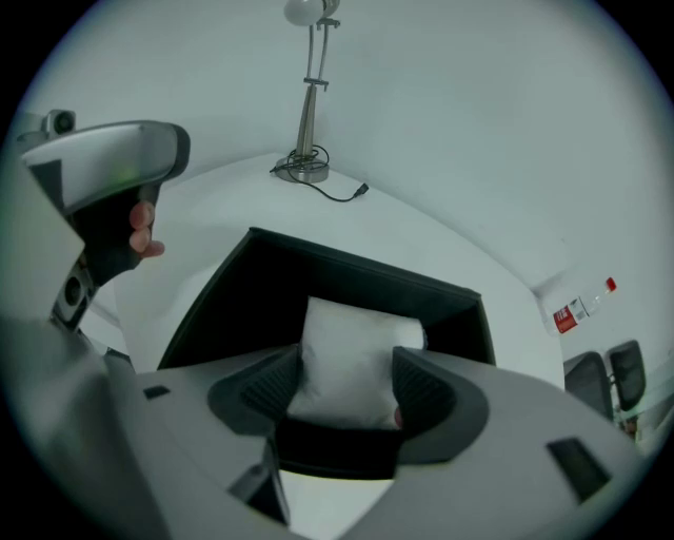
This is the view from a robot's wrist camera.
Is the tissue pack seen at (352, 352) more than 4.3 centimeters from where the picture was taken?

yep

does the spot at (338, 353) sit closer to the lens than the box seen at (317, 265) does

yep

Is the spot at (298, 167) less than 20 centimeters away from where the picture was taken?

nope

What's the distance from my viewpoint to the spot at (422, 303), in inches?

4.7 inches

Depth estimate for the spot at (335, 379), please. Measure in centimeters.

8.9 centimeters

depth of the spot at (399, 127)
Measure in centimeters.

31.7 centimeters

